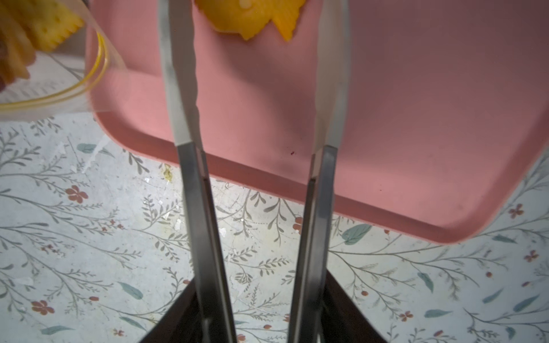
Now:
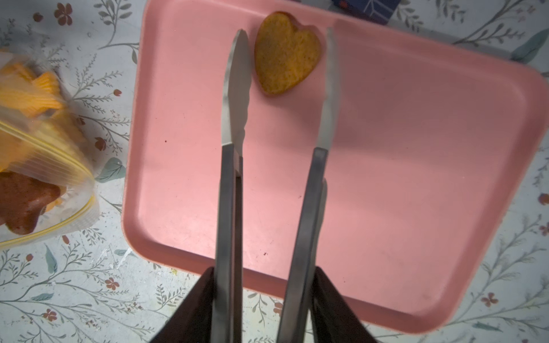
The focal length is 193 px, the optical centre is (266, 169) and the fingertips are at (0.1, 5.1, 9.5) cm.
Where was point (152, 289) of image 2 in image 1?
[137, 202]
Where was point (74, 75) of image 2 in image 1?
out of view
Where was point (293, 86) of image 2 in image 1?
out of view
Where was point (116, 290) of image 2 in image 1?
[84, 204]
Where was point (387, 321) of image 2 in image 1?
[419, 232]
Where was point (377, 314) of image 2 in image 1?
[409, 226]
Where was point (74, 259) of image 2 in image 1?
[12, 157]
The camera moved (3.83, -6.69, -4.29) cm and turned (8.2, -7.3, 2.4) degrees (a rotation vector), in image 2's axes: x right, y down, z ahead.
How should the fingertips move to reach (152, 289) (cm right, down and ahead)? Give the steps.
In image 1: (137, 202)
Lens distortion: small, but non-square pixels can throw off triangulation
Depth ≈ 20.0 cm
Right of the camera ≈ -11.8 cm
Down from the camera ≈ 11.7 cm
From the fingertips = (right, down, depth) - fingertips = (-11.8, 11.7, 20.0) - (0.1, 5.1, 9.5) = (-11.9, 6.6, 10.5) cm
Between the fingers? no
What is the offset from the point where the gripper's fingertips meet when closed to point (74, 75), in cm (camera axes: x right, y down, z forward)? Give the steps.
In image 1: out of view, so can't triangulate
Depth ≈ 16.6 cm
Right of the camera ≈ -16.6 cm
Down from the camera ≈ -7.5 cm
From the fingertips = (right, down, depth) - fingertips = (-16.6, -7.5, 16.6) - (0.1, 5.1, 9.5) = (-16.7, -12.6, 7.1) cm
Between the fingers? no
